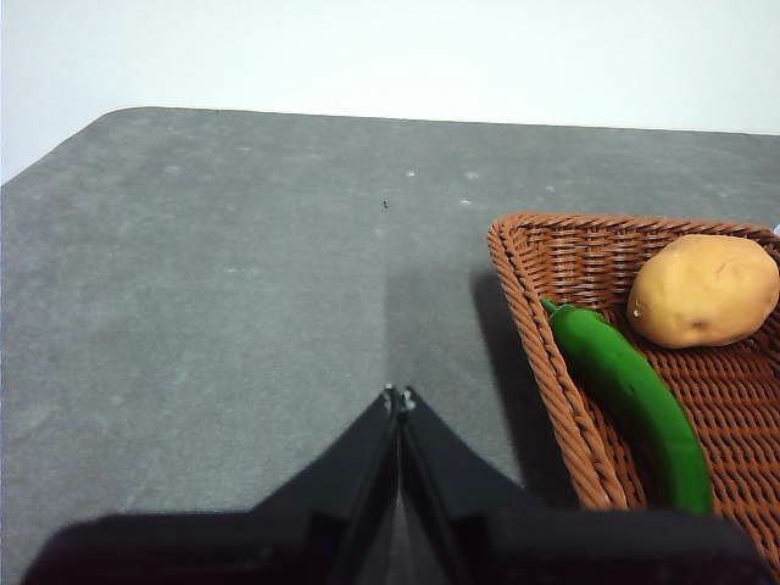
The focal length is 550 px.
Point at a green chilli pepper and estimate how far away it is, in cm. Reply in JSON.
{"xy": [634, 395], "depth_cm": 25.5}
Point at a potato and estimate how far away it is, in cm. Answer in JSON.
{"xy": [703, 291], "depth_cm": 29.4}
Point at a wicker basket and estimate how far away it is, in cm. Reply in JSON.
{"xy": [536, 306], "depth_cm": 27.1}
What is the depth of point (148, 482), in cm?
24.6
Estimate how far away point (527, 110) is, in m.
0.736
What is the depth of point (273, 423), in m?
0.279
